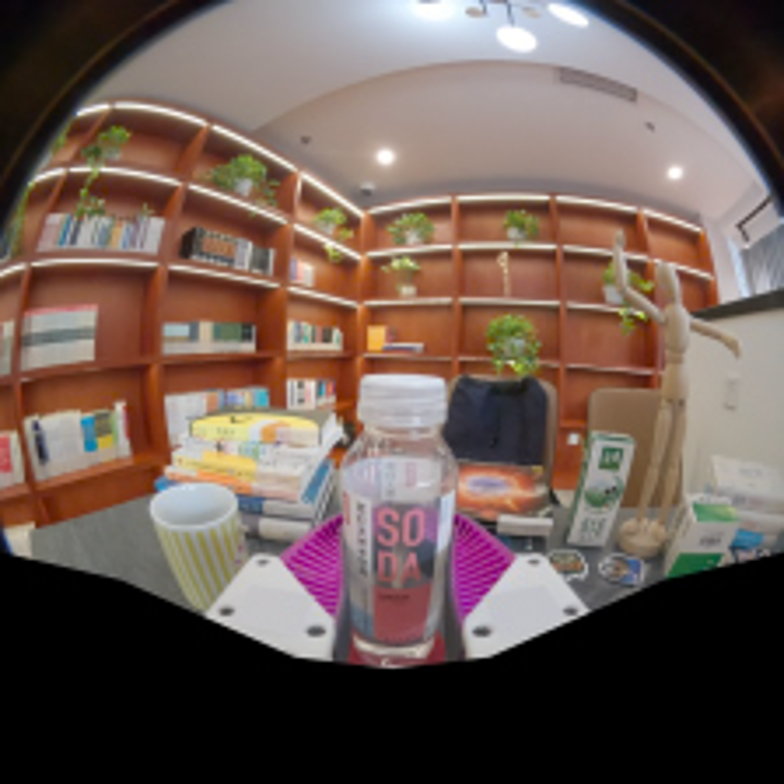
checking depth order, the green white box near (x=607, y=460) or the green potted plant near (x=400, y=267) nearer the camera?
green white box
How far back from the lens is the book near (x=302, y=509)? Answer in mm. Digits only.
315
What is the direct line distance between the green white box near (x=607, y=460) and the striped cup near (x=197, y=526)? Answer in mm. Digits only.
376
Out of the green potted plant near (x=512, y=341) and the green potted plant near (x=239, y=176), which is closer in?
green potted plant near (x=239, y=176)
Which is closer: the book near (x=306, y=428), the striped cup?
striped cup
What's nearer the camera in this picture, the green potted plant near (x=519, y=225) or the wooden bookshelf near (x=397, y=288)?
green potted plant
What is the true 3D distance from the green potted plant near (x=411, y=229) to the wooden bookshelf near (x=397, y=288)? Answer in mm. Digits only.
532
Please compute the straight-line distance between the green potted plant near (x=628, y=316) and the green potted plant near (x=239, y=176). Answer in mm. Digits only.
2673
